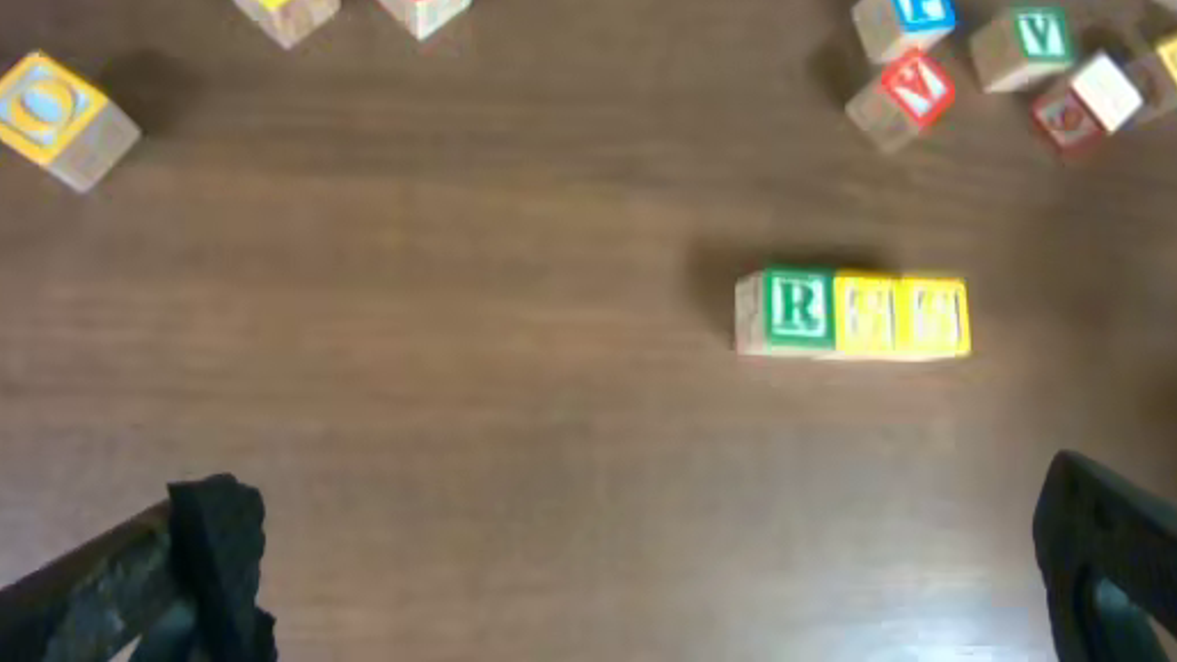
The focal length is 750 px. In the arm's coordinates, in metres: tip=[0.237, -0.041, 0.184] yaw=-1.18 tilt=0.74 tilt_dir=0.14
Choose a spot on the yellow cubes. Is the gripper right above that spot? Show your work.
Yellow cubes: pixel (869, 317)
Where the gripper would land: (506, 471)
Gap right in the picture ≈ 0.138 m
Gap up in the picture ≈ 0.060 m
Picture right, in the arm's axes = (cos(yaw), sin(yaw)) = (cos(-1.18), sin(-1.18)) = (0.381, -0.925)
Picture up, in the arm's axes = (-sin(yaw), cos(yaw)) = (0.925, 0.381)
Move = gap right × picture right + gap up × picture up = 0.138 × (0.381, -0.925) + 0.060 × (0.925, 0.381) = (0.108, -0.105) m
New position = tip + move = (0.237, -0.041) + (0.108, -0.105) = (0.345, -0.146) m
Length of the move = √(0.108² + (-0.105)²) = 0.151 m
Lined up (within 0.02 m)? 0.151 ≥ 0.02, so no
